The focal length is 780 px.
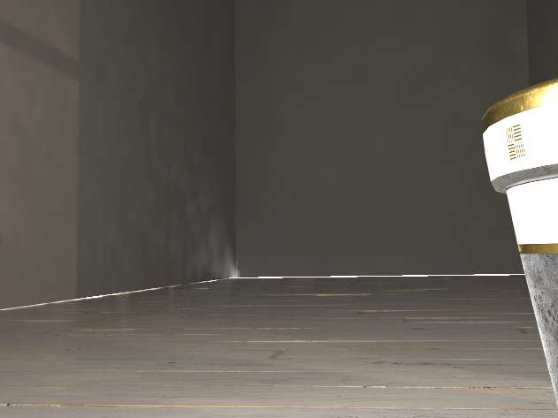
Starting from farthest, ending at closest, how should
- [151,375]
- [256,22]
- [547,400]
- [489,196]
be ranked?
[256,22], [489,196], [151,375], [547,400]

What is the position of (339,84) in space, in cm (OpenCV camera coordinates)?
(54, -113, 701)

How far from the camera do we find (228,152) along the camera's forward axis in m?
6.90

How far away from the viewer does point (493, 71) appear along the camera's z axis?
22.2ft

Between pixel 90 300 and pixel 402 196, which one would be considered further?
pixel 402 196

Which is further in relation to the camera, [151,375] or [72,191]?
[72,191]

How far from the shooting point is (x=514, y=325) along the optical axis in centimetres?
213

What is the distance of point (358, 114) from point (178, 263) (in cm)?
240

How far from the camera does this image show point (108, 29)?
4324mm

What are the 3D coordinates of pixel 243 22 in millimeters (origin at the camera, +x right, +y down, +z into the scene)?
(-324, -1722, 7212)

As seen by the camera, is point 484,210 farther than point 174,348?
Yes

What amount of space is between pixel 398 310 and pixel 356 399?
168 centimetres

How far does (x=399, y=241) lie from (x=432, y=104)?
125 centimetres

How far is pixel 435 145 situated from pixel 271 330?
16.3 feet

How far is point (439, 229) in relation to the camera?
6.78m

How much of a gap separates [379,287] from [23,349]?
3.00m

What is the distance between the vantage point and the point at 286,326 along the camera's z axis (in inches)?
88.1

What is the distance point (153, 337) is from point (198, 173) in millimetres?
4003

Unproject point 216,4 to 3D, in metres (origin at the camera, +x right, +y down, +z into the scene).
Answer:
(-0.53, -1.72, 6.58)

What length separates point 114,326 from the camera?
2354mm

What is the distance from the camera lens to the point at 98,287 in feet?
13.6

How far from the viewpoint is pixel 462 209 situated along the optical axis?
22.2 ft

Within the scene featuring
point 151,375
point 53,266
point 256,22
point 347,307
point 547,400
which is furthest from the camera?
point 256,22
